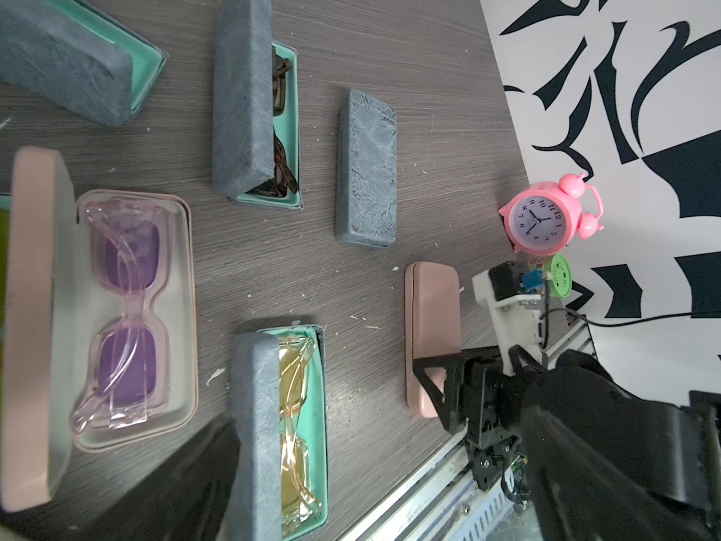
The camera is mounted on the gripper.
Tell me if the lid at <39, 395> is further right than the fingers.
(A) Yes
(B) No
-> B
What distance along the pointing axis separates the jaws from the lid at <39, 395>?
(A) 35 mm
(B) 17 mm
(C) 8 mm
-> A
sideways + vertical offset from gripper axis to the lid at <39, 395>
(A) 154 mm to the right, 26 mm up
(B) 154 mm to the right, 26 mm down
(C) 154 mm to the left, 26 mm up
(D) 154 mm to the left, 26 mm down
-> D
